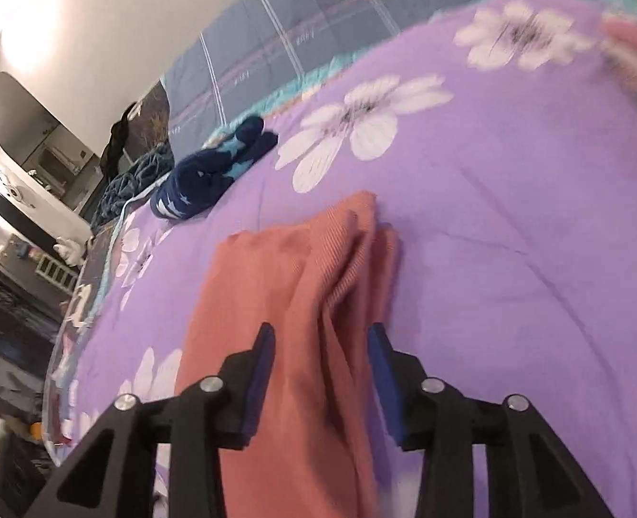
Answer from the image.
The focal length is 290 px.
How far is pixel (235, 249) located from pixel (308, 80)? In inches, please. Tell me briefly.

My estimate is 26.8 in.

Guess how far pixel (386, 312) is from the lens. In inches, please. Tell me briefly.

6.7 in, roughly.

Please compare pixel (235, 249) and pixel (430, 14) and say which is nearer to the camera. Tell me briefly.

Pixel (235, 249), I think.

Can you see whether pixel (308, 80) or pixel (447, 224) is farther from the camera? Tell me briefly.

Farther: pixel (308, 80)

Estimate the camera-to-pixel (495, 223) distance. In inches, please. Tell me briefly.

The depth is 5.9 in.

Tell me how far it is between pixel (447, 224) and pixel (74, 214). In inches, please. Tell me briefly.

About 133.8 in apart.

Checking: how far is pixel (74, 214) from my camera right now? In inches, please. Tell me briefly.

Approximately 89.1 in.

